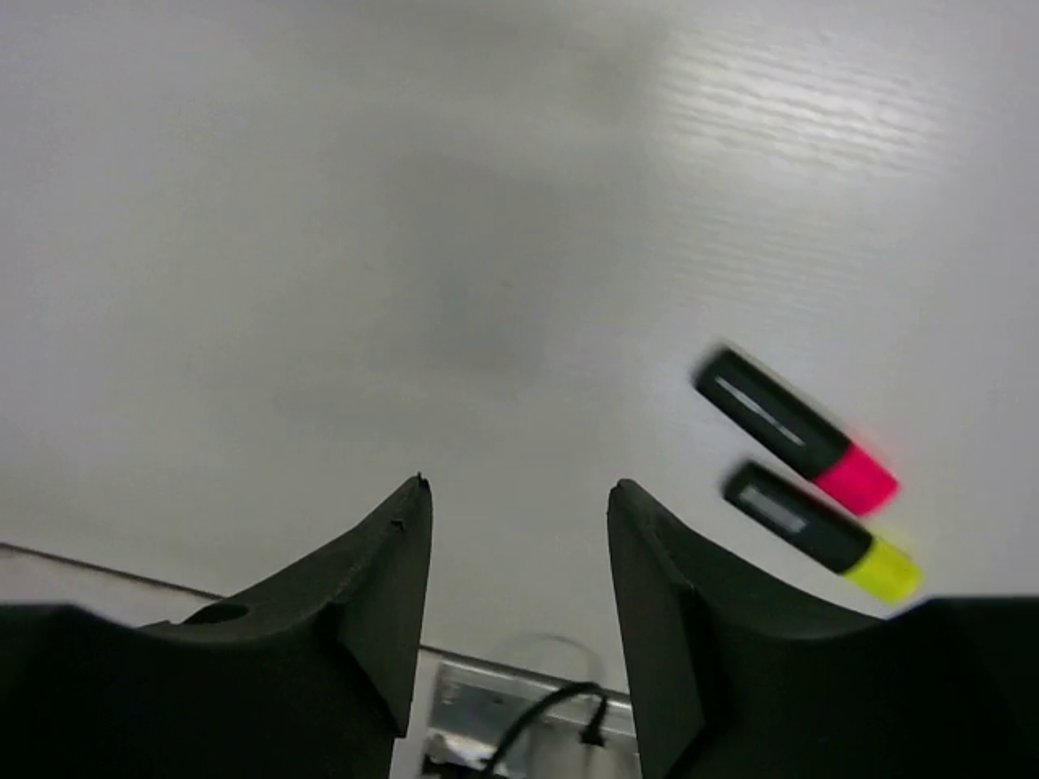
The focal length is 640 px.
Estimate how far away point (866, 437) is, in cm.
29.3
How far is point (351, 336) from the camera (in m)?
0.308
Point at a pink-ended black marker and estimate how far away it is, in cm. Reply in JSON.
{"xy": [752, 398], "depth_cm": 28.0}
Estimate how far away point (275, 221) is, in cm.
28.7
